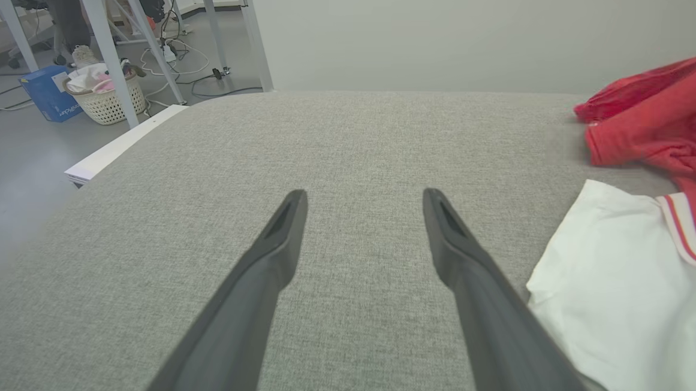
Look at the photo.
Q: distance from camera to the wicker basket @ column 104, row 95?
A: About 1059 millimeters
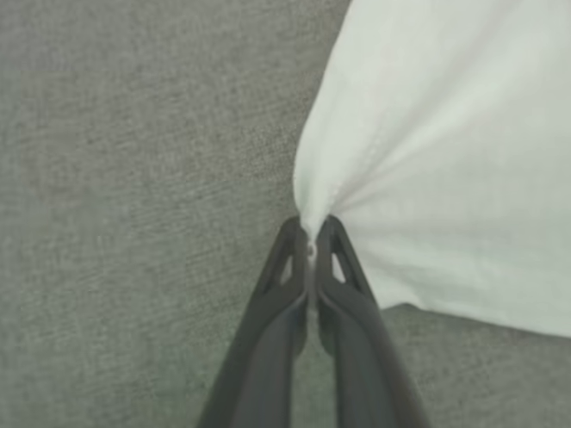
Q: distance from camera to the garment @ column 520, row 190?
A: About 115 millimeters
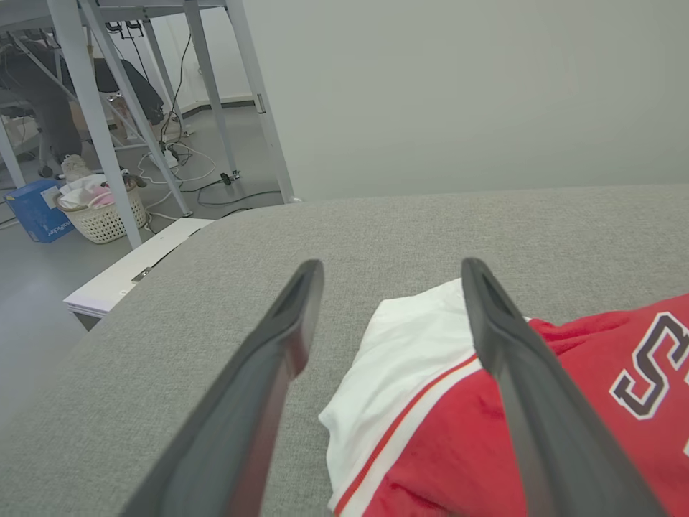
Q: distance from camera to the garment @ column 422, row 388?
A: About 189 millimeters
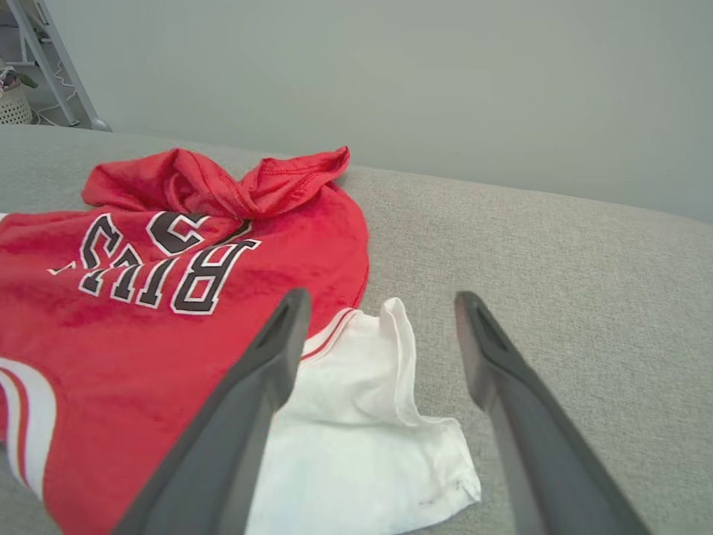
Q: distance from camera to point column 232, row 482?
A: About 61 millimeters
